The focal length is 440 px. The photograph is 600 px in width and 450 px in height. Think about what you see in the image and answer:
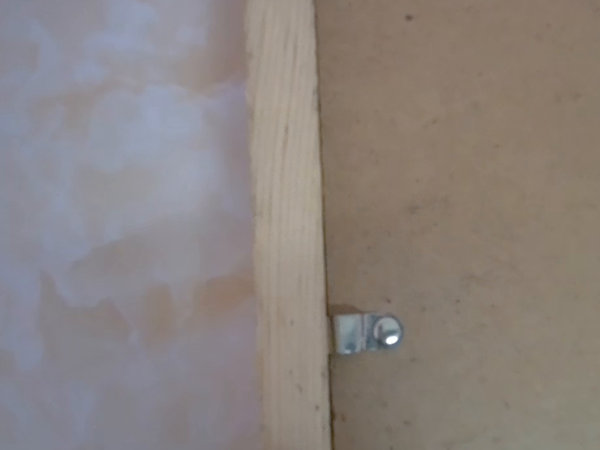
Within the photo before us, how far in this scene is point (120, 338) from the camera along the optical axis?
4.11 inches

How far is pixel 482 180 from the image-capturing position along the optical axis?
0.11 metres

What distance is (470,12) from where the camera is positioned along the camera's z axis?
4.31 inches

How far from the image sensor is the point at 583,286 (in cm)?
10.6

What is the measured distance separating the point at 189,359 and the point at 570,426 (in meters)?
0.09

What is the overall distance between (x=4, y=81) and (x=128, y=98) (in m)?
0.03

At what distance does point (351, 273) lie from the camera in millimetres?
104

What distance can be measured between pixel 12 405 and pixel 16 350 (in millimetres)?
13

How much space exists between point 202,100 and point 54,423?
0.08 meters

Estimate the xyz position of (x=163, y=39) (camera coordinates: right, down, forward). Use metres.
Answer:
(-0.033, -0.041, 0.110)

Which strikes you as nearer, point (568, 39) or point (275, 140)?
point (275, 140)

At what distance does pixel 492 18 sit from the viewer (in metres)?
0.11

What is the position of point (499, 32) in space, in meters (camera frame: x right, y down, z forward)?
(0.048, -0.042, 0.110)

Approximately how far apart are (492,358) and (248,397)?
0.196ft

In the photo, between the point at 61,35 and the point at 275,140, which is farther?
the point at 61,35

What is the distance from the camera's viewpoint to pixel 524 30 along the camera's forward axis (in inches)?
4.32

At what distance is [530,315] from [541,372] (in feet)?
0.04

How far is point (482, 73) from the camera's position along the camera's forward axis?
0.11 metres

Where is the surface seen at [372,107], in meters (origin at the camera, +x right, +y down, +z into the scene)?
(0.017, -0.025, 0.107)

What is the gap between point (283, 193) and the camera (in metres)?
0.09
